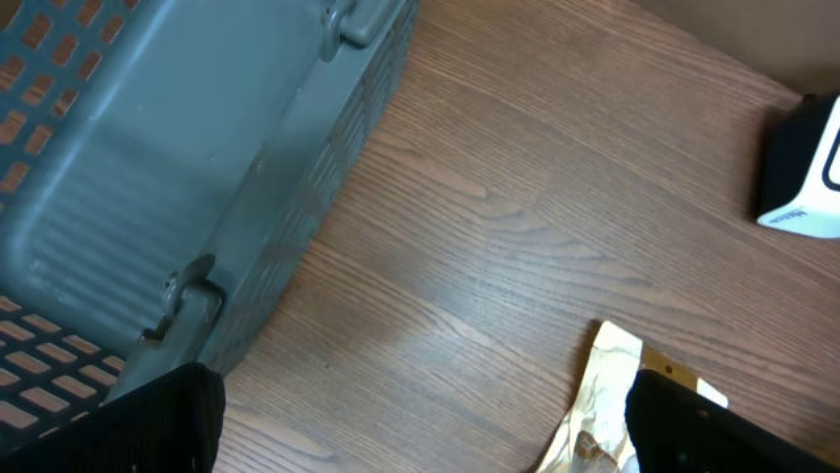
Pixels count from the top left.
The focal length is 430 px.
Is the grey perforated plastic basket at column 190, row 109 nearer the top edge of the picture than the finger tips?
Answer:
Yes.
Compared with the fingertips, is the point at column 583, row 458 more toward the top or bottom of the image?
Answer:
The point at column 583, row 458 is closer to the bottom edge than the fingertips.
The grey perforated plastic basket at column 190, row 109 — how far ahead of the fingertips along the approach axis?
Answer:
Close to 342 mm.
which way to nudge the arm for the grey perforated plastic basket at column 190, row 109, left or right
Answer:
Hmm, left.
